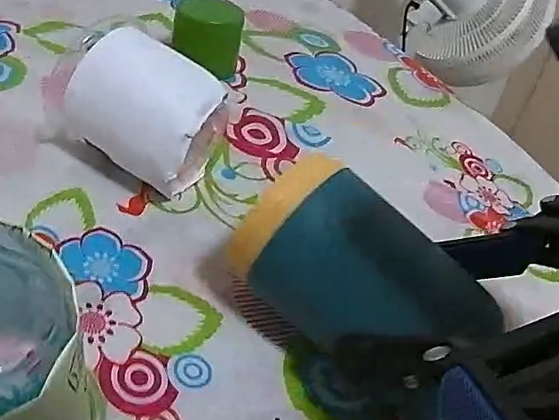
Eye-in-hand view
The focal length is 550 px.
Drawing a vertical divider line midway between the white fan and the white paper-wrapped cup, which side of it is the white fan on, left or right?
right
Would you be wrong to say the white paper-wrapped cup is in neither the centre nor the right of the picture?
no
To drop the white fan out of the shot soonest, which way should the camera pan, left or right?
left
